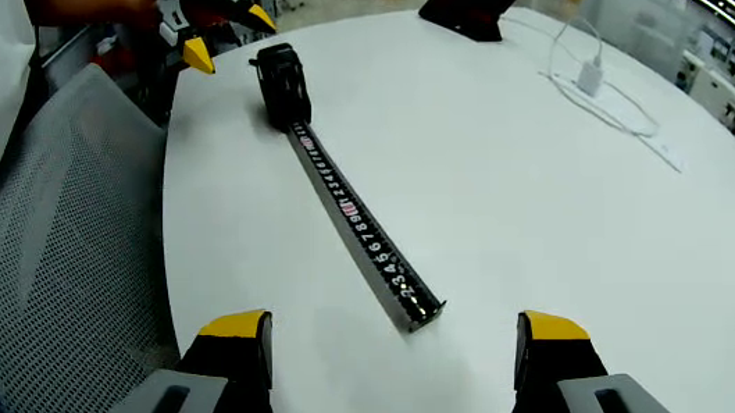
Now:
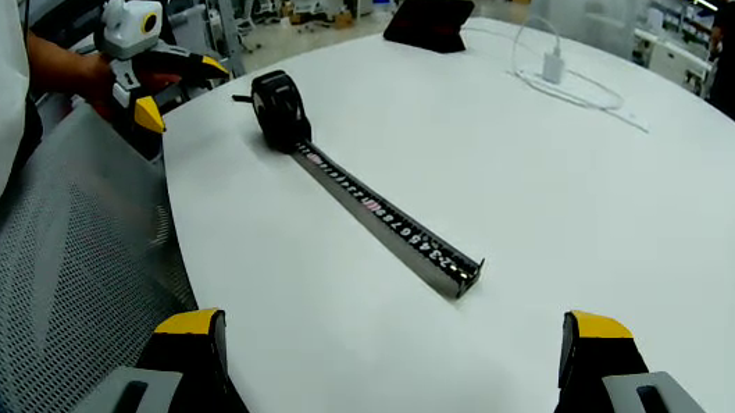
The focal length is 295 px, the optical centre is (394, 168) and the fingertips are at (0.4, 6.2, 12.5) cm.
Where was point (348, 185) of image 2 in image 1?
[331, 180]
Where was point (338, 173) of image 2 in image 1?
[326, 163]
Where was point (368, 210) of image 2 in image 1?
[344, 214]
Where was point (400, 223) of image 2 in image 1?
[372, 235]
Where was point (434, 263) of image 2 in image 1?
[393, 291]
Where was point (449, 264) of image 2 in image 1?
[410, 295]
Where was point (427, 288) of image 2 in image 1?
[382, 313]
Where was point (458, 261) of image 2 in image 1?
[420, 294]
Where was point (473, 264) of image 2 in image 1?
[434, 302]
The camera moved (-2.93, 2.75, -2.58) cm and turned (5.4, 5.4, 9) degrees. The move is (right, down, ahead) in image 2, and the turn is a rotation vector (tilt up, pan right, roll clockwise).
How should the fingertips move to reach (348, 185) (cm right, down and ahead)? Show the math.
Match in image 1: (331, 180)
Lens distortion: small
With the camera's turn undone = (331, 180) rotated by (-5.4, -5.4, -9) degrees = (306, 221)
Disparity in x = 306 - 348 = -42 px
Pixels from centre = 306 - 394 = -88 px
Depth = (focal length * move right - pixels from centre * move ahead) / disparity = (295 * (-2.93) - (-88) * (-2.58)) / (-42) = (-864.35 - 227.04) / (-42) = -1091.39 / (-42) = 26.0 cm
Right of the camera = (x - centre x) * depth / focal length = (348 - 394) * 26.0 / 295 = -4.1 cm
Down from the camera = (y - centre y) * depth / focal length = (185 - 168) * 26.0 / 295 = 1.5 cm
Offset = (right, down, depth) - fingertips = (-4.1, 1.5, 26.0) - (0.4, 6.2, 12.5) = (-4.5, -4.7, 13.5) cm
Between the fingers? no
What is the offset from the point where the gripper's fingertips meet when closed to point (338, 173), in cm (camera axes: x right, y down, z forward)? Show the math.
Match in image 1: (326, 163)
Lens distortion: small
With the camera's turn undone = (326, 163) rotated by (-5.4, -5.4, -9) degrees = (298, 204)
Disparity in x = 298 - 338 = -40 px
Pixels from centre = 298 - 394 = -96 px
Depth = (focal length * move right - pixels from centre * move ahead) / disparity = (295 * (-2.93) - (-96) * (-2.58)) / (-40) = (-864.35 - 247.68) / (-40) = -1112.03 / (-40) = 27.8 cm
Right of the camera = (x - centre x) * depth / focal length = (338 - 394) * 27.8 / 295 = -5.3 cm
Down from the camera = (y - centre y) * depth / focal length = (173 - 168) * 27.8 / 295 = 0.5 cm
Offset = (right, down, depth) - fingertips = (-5.3, 0.5, 27.8) - (0.4, 6.2, 12.5) = (-5.7, -5.7, 15.3) cm
Between the fingers? no
